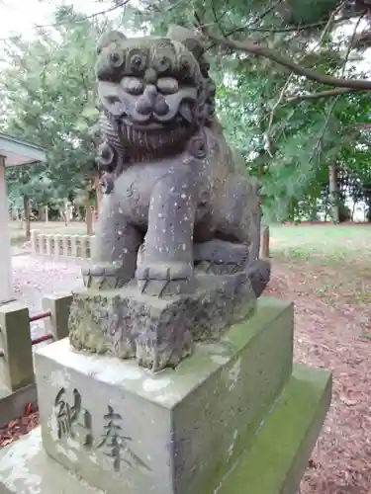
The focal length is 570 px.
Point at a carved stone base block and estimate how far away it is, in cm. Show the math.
Position in the image: (158, 318)
Edges: (69, 332), (255, 302)
Span in pixels = sqrt((255 - 69)^2 + (332 - 302)^2) = 188 px
Physical span ≈ 50.4 cm
Distance = focal length * physical span / span in pixels = 570 * 50.4 / 188 = 152.8 cm
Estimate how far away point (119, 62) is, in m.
1.451
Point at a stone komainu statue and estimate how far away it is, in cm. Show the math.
Position in the image: (168, 173)
Edges: (144, 37), (188, 291)
Span in pixels = sqrt((188 - 144)^2 + (291 - 37)^2) = 258 px
Physical span ≈ 70.2 cm
Distance = focal length * physical span / span in pixels = 570 * 70.2 / 258 = 155.1 cm
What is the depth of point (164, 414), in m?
1.372
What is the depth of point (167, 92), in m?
1.465
